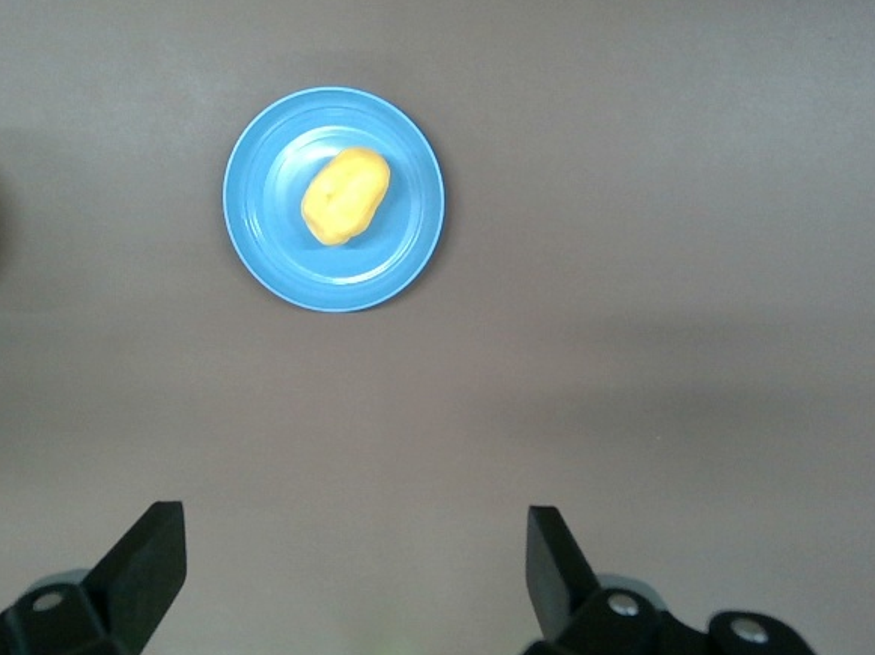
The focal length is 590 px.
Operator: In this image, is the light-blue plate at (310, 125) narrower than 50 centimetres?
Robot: yes
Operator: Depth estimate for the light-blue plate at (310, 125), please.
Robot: about 52.4 centimetres
